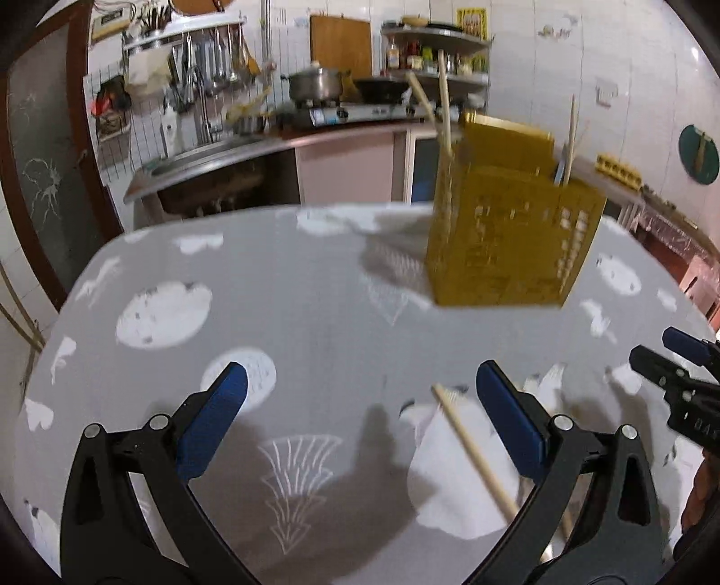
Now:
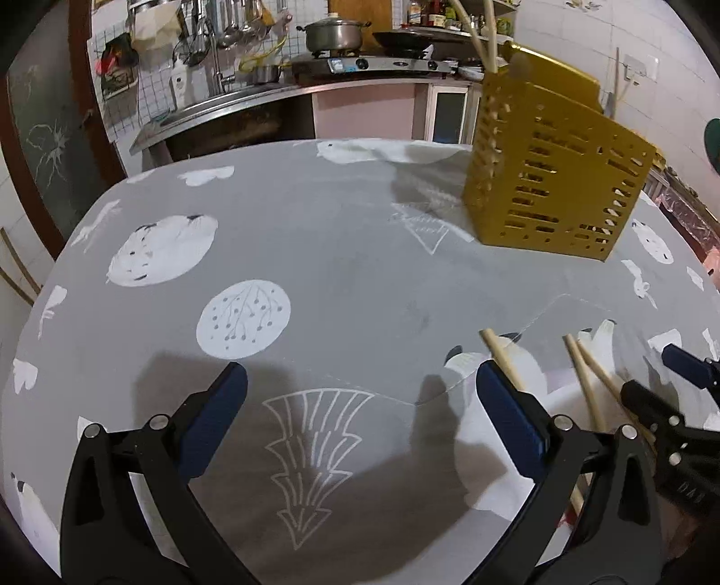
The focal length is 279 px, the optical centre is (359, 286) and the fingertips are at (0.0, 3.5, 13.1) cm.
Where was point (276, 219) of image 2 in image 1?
[262, 292]
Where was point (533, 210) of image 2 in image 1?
[484, 273]
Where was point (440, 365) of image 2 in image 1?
[396, 415]
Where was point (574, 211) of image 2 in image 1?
[524, 269]
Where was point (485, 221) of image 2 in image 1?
[442, 286]
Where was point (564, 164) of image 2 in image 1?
[511, 231]
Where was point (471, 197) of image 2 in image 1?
[431, 262]
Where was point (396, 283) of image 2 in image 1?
[361, 350]
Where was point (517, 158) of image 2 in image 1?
[465, 233]
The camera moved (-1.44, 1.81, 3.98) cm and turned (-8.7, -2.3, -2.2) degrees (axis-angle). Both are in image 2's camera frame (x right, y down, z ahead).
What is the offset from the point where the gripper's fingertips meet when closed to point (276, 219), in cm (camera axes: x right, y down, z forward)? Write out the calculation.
Match in image 1: (262, 292)
Lens distortion: too large to triangulate
Depth by eye ≈ 21.8 cm
Right of the camera ≈ -6.8 cm
Down from the camera ≈ -5.5 cm
Offset = (right, down, depth) − fingertips = (-6.8, -5.5, 21.8) − (0.0, 3.5, 13.1) = (-6.8, -9.0, 8.7) cm
Between the fingers? no
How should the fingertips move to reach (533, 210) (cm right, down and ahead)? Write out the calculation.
Match in image 1: (484, 273)
Lens distortion: too large to triangulate
Depth by eye ≈ 17.4 cm
Right of the camera ≈ 13.0 cm
Down from the camera ≈ -5.7 cm
Offset = (right, down, depth) − fingertips = (13.0, -5.7, 17.4) − (0.0, 3.5, 13.1) = (13.0, -9.2, 4.3) cm
Between the fingers? no
